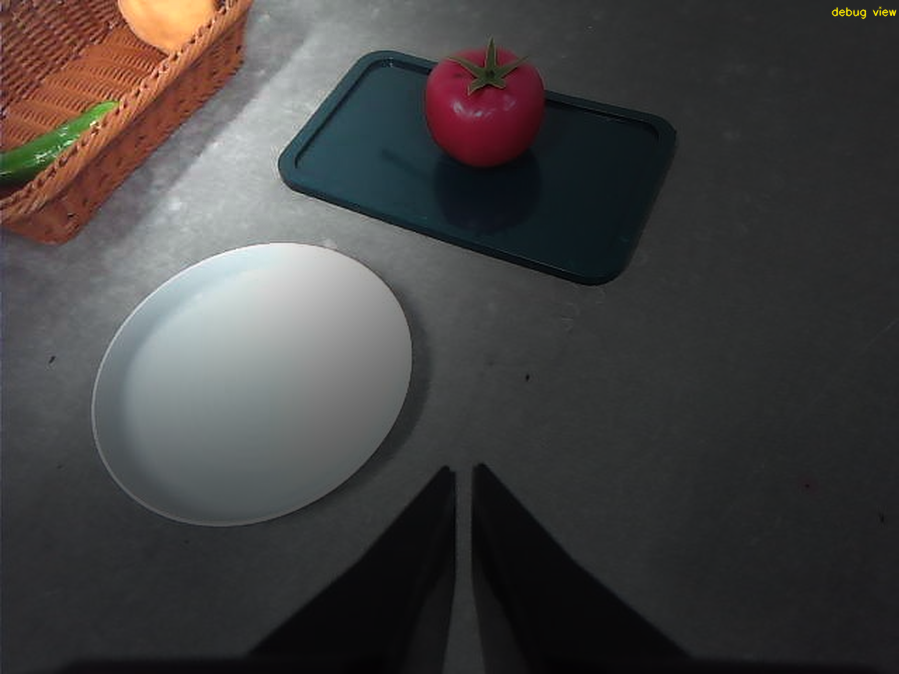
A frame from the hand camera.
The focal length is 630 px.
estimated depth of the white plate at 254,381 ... 380 mm
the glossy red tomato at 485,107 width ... 82 mm
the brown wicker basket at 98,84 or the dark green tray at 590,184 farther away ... The brown wicker basket
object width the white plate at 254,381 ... 183 mm
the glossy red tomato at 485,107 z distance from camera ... 411 mm
